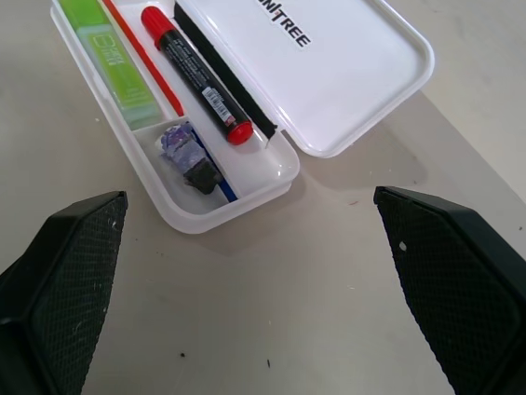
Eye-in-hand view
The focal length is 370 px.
Prompt: The red marker at pixel column 198, row 74 or the small grey block at pixel column 188, row 154, which one's closer? Use a full sentence.
Response: Between the small grey block at pixel column 188, row 154 and the red marker at pixel column 198, row 74, the one that comes first in depth is the small grey block.

Prompt: The small grey block at pixel column 188, row 154 less wide than 0.79 centimeters? Return a boolean.
Response: false

Prompt: Estimate the distance from the camera to the highlighter at pixel column 109, row 46. In cm, please. Use a full sentence.
Response: The estimated depth of the highlighter at pixel column 109, row 46 from the camera is 22.2 centimeters.

Prompt: What's the biggest dimension of the small grey block at pixel column 188, row 154? In cm, please. Use a full sentence.
Response: Tip to tip, the small grey block at pixel column 188, row 154 measures about 4.2 centimeters.

